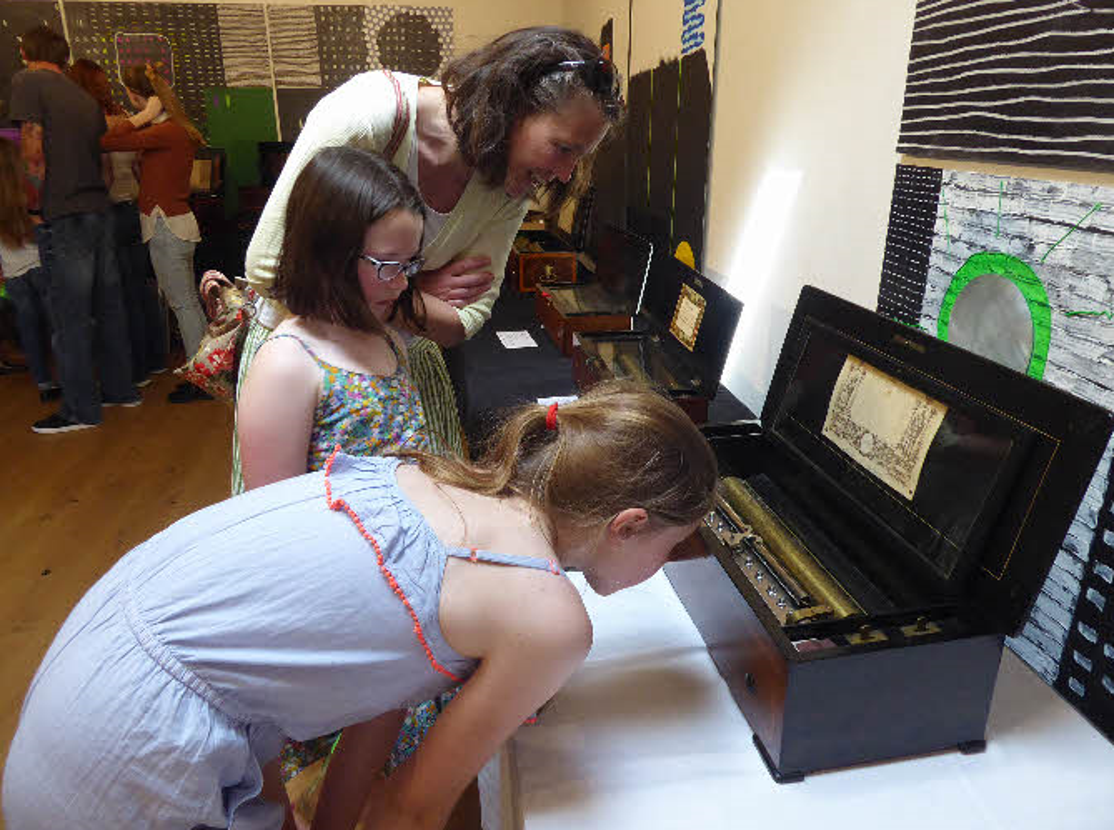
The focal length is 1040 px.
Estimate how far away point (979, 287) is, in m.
1.492
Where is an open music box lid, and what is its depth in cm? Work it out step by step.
Pixel: (690, 317)
Edge pixels: (655, 252), (718, 384)
Span in pixels = √((718 - 655)² + (384 - 252)²) = 146 px
Actual span ≈ 32.2 cm
Depth = focal length · actual span / span in pixels = 1040 · 32.2 / 146 = 229.4 cm
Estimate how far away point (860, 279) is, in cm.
182.7
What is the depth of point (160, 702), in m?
1.176
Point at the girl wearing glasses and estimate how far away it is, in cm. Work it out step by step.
Pixel: (342, 347)
Edge pixels: (322, 757), (352, 147)
Span in pixels = √((352 - 322)² + (757 - 147)²) = 611 px
Actual span ≈ 87.8 cm
Depth = focal length · actual span / span in pixels = 1040 · 87.8 / 611 = 149.4 cm
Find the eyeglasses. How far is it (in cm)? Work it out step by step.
Pixel: (593, 75)
Edge pixels: (560, 62), (618, 85)
Span in pixels = √((618 - 560)² + (85 - 62)²) = 62 px
Actual span ≈ 9.4 cm
Depth = focal length · actual span / span in pixels = 1040 · 9.4 / 62 = 157.7 cm
